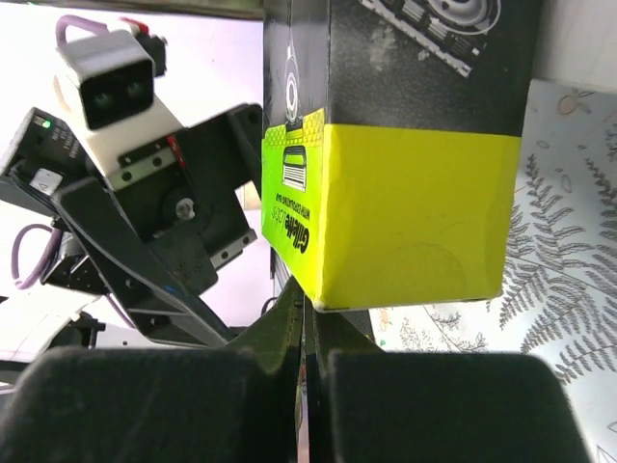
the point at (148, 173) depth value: 22.4 cm
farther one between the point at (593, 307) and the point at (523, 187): The point at (523, 187)
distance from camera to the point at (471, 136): 8.6 cm
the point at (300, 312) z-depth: 10.5 cm
